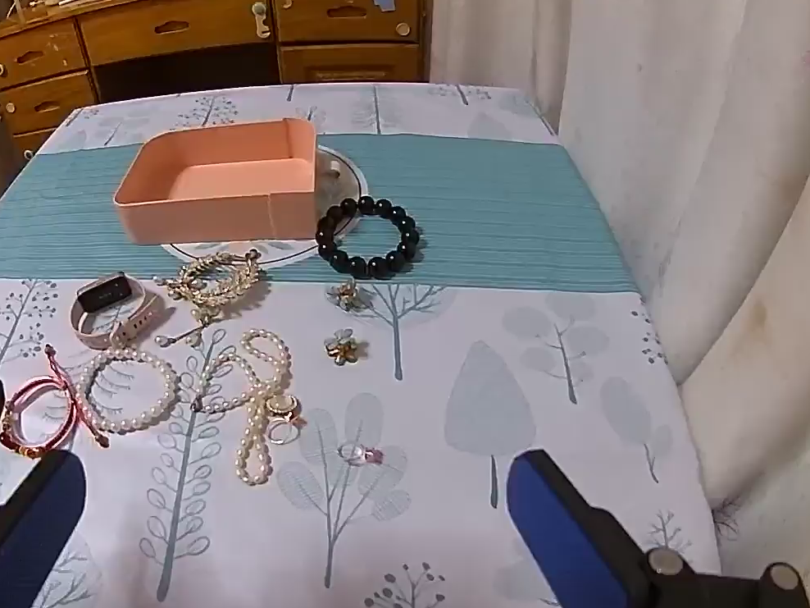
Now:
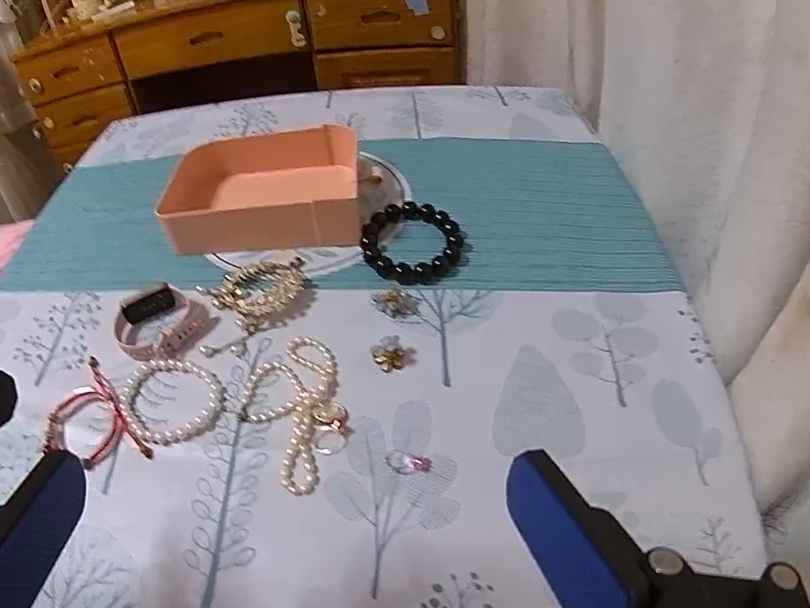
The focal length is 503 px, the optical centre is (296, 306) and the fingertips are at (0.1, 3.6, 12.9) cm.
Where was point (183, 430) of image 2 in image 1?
[138, 419]
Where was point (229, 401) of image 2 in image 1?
[184, 391]
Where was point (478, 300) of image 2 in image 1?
[431, 296]
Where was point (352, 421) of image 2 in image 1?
[304, 412]
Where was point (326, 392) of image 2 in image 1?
[280, 383]
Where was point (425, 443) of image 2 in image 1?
[377, 435]
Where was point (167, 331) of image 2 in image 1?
[123, 321]
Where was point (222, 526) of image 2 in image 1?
[177, 515]
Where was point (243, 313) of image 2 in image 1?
[198, 303]
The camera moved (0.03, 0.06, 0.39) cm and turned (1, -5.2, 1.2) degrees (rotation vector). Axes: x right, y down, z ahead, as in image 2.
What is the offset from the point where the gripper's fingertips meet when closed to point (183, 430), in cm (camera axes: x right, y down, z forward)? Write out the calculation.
In image 1: (138, 419)
Lens distortion: small
With the camera's turn undone = (138, 419) rotated by (-1, 5.2, -1.2) degrees = (189, 428)
Disparity in x = 189 - 183 = 6 px, too small to triangulate
Depth: about 31.4 cm
Right of the camera: about -7.4 cm
Down from the camera: about 8.0 cm
Offset = (right, down, depth) - fingertips = (-7.4, 8.0, 31.4) - (0.1, 3.6, 12.9) = (-7.5, 4.4, 18.5) cm
If I closed now, would that point be between the fingertips? no
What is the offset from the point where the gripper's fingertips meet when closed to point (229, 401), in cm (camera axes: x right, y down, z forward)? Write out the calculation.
In image 1: (184, 391)
Lens distortion: small
With the camera's turn undone = (184, 391) rotated by (-1, 5.2, -1.2) degrees = (233, 400)
Disparity in x = 233 - 229 = 4 px, too small to triangulate
Depth: about 33.1 cm
Right of the camera: about -4.5 cm
Down from the camera: about 6.4 cm
Offset = (right, down, depth) - fingertips = (-4.5, 6.4, 33.1) - (0.1, 3.6, 12.9) = (-4.6, 2.8, 20.2) cm
If I closed now, would that point be between the fingertips? no
